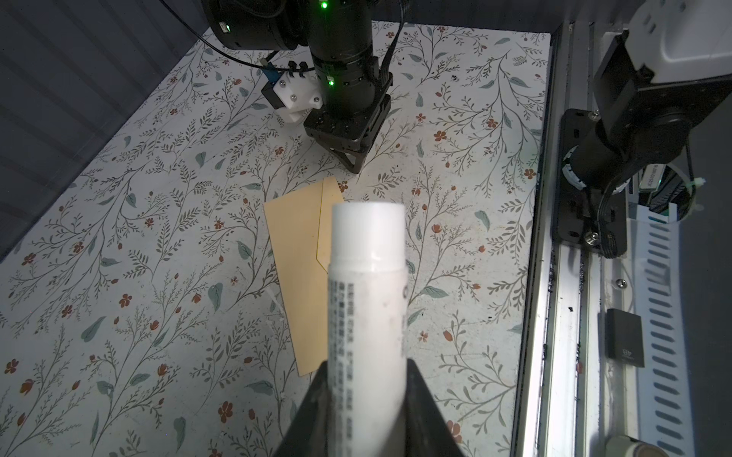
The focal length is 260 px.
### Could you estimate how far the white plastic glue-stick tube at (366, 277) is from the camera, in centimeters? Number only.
6.7

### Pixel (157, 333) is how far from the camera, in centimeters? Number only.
31.1

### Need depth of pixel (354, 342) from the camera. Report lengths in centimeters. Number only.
6.8

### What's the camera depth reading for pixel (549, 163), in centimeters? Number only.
34.2

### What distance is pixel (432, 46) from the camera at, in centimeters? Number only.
46.7

